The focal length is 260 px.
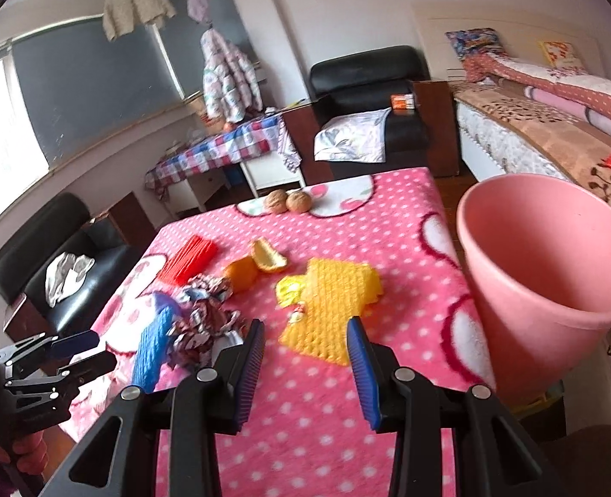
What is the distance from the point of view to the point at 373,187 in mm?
366

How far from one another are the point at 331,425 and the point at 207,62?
2057 mm

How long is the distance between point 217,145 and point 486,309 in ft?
5.62

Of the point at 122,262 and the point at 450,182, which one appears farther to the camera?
the point at 450,182

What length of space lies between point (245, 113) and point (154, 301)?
176.0cm

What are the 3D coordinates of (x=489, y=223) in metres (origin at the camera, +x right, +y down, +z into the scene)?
(0.220, -0.032, 0.258)

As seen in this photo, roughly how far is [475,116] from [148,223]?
1.56 m

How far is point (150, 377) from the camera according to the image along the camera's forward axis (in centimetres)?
15.8

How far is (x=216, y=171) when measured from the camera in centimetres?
214.7

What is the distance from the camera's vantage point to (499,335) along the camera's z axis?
175 millimetres

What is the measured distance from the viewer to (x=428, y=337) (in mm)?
168

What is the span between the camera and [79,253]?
1064mm

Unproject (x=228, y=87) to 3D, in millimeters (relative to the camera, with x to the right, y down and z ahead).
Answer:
(-526, -1106, 1511)

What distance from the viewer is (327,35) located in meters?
1.50

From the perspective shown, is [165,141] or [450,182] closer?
[450,182]

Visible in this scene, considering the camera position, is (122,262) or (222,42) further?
(222,42)

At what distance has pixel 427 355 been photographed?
0.518ft

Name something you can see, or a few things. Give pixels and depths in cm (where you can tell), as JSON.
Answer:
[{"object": "pink plastic bucket", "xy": [549, 274]}, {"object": "yellow wrapper", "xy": [289, 289], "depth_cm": 23.7}, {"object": "yellow foam net sleeve", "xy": [329, 313]}]
